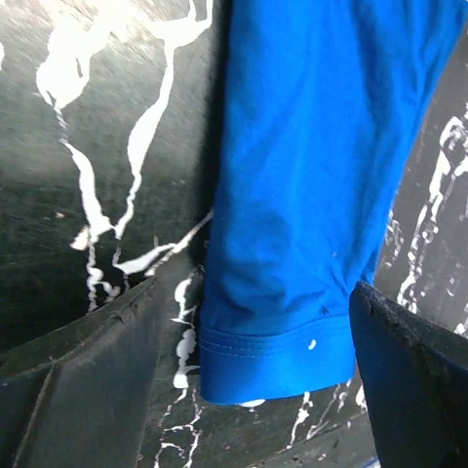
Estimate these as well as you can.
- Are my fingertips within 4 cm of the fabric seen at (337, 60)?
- No
